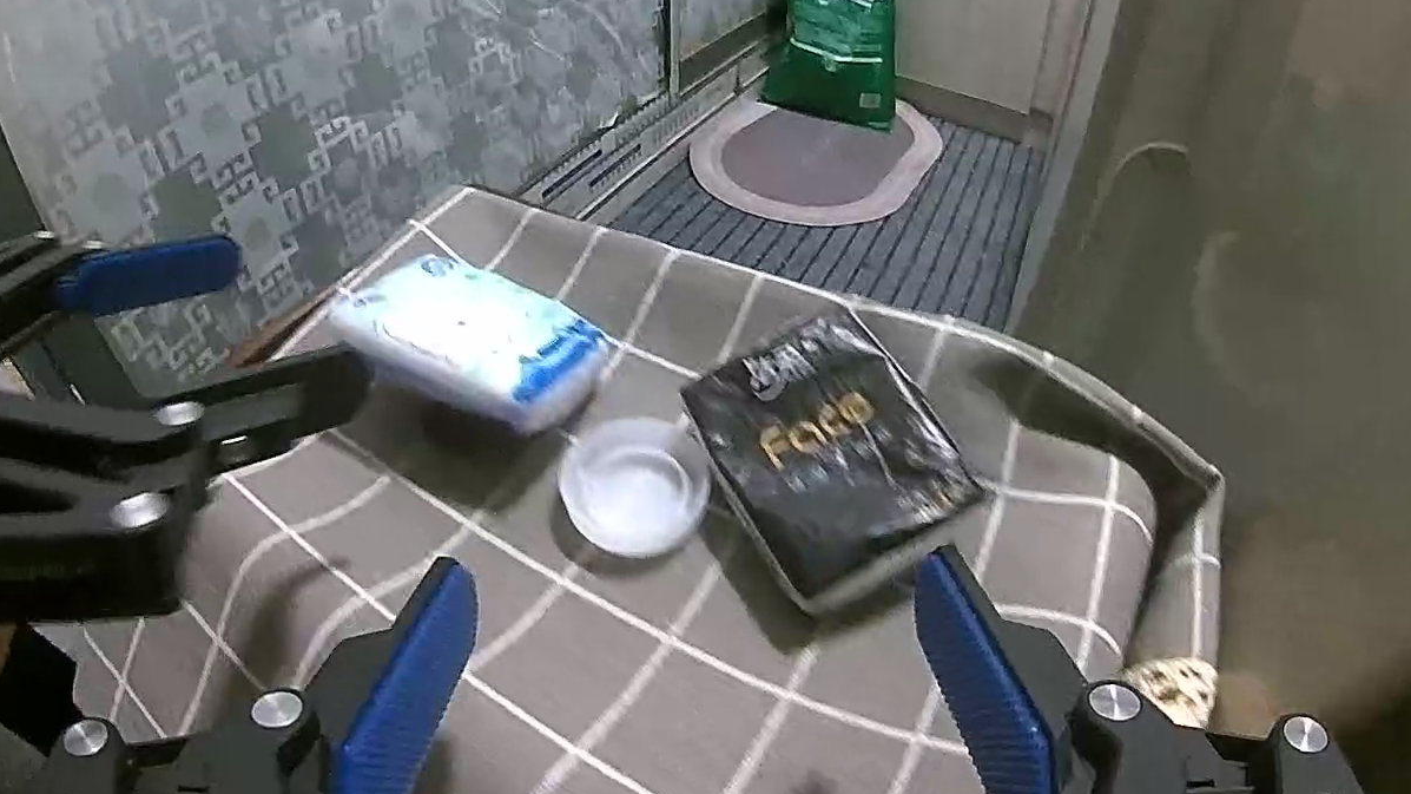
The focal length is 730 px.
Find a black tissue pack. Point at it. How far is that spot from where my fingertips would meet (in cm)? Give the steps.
Where the fingertips would meet: pixel (699, 565), depth ≈ 12.9 cm
Black tissue pack: pixel (832, 463), depth ≈ 18.0 cm
Ahead = object depth - fingertip depth = 18.0 - 12.9 = 5.1 cm
Right of the fingertips ≈ 3.4 cm
Down from the fingertips ≈ -1.2 cm
Distance = √(ahead² + right² + down²) = √(5.1² + 3.4² + (-1.2)²) = 6.2 cm
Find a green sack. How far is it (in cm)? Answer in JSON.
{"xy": [844, 14], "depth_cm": 120.3}
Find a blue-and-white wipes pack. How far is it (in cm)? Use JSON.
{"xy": [475, 339], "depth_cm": 20.1}
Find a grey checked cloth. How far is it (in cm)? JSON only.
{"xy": [697, 752], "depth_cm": 14.3}
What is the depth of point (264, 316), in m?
0.591
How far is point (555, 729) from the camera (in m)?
0.140
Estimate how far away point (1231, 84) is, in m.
0.303
